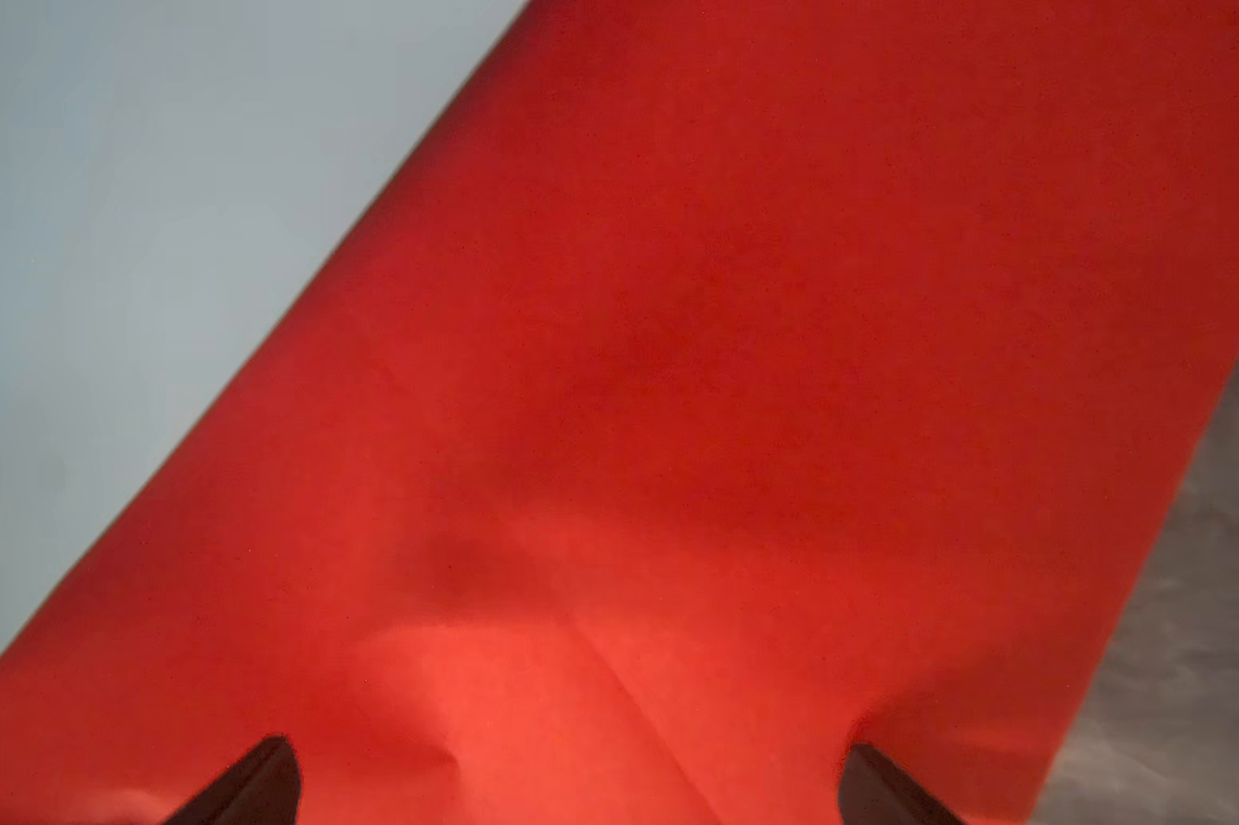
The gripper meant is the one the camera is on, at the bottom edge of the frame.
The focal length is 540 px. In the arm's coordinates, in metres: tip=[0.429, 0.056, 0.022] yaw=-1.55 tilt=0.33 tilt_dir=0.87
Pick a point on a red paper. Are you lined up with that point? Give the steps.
Red paper: at (681, 475)
Where the gripper would land: (581, 722)
Offset right in the image ≈ 0.017 m
Offset up in the image ≈ 0.049 m
Image right, in the arm's axes = (cos(yaw), sin(yaw)) = (cos(-1.55), sin(-1.55)) = (0.021, -1.000)
Image up, in the arm's axes = (-sin(yaw), cos(yaw)) = (1.000, 0.021)
Move = offset right · image right + offset up · image up = 0.017 · (0.021, -1.000) + 0.049 · (1.000, 0.021) = (0.049, -0.016) m
New position = tip + move = (0.429, 0.056) + (0.049, -0.016) = (0.478, 0.040) m
Length of the move = √(0.049² + (-0.016)²) = 0.052 m
Lined up (within 0.02 m)? 0.052 ≥ 0.02, so no
